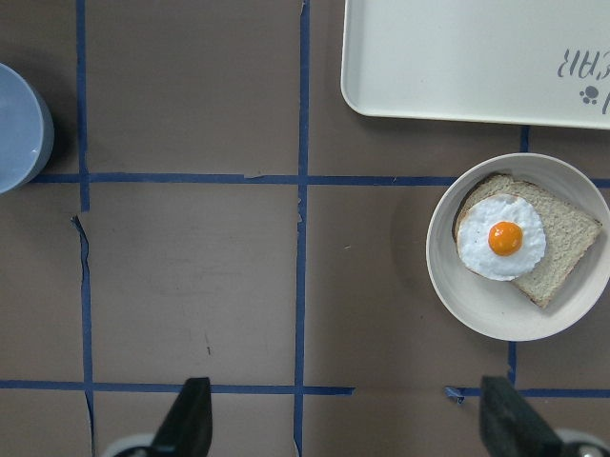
1. what is distance of the spot at pixel <431, 68> to the camera
I'd estimate 474 mm.
2. Tell me the distance from the camera to the spot at pixel <199, 236>.
Depth: 491 mm.
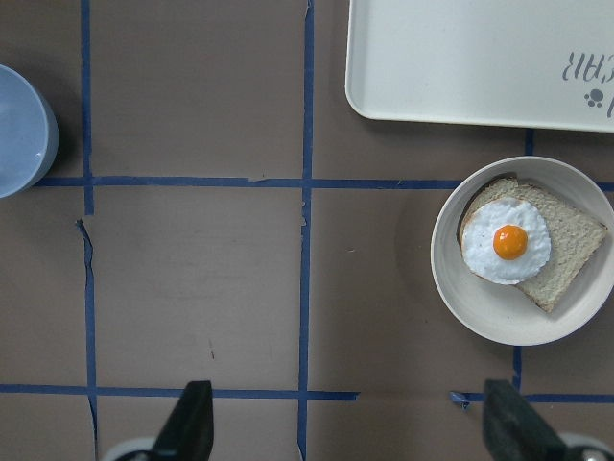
3. what is distance of the spot at pixel <506, 338> to the camera
I'd estimate 477 mm.
4. Tell me the distance from the camera to the spot at pixel <99, 38>.
Depth: 479 mm.
